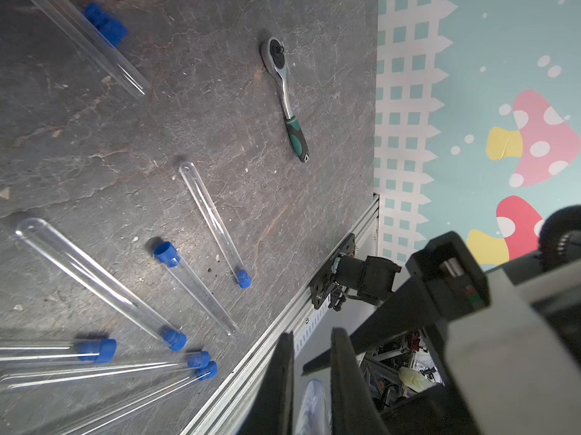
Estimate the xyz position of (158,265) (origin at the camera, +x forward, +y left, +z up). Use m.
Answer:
(0.232, 0.117, -0.040)

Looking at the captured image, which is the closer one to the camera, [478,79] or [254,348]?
[254,348]

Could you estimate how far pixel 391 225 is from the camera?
0.772 m

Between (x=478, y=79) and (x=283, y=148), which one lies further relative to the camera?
(x=478, y=79)

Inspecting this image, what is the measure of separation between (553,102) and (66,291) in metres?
0.779

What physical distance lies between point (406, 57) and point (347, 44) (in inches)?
8.93

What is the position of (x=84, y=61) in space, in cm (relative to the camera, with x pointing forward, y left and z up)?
(16.8, 13.4, 9.6)

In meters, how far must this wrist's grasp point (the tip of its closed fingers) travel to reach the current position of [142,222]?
0.182

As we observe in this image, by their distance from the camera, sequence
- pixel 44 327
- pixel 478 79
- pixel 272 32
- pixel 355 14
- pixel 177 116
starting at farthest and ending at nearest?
pixel 478 79
pixel 355 14
pixel 272 32
pixel 177 116
pixel 44 327

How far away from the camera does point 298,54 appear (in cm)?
33.4

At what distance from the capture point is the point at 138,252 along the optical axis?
0.708ft

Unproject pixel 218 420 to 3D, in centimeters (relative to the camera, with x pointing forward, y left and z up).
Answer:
(33.1, 9.2, -24.7)

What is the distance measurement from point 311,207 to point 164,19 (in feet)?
0.989

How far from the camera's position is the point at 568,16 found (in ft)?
1.276

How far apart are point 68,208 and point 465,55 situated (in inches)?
27.69

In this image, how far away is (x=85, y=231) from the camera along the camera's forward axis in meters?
0.186

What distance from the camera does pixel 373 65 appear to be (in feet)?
1.815

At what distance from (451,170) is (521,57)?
249 millimetres

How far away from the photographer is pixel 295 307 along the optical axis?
0.447m

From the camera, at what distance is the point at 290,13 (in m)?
0.308

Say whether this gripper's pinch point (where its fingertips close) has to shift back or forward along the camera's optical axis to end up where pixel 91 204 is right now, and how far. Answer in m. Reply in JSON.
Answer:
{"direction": "forward", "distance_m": 0.089}

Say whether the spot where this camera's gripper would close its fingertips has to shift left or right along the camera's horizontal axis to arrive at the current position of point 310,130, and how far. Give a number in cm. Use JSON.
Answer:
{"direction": "right", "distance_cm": 2.6}

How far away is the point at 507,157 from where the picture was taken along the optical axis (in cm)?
52.0

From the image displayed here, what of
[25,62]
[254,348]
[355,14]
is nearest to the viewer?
[25,62]

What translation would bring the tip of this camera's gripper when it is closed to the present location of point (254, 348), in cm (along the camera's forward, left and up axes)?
(27.0, 6.0, -13.2)

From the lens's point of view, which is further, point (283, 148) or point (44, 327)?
point (283, 148)

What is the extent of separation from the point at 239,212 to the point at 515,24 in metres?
0.627
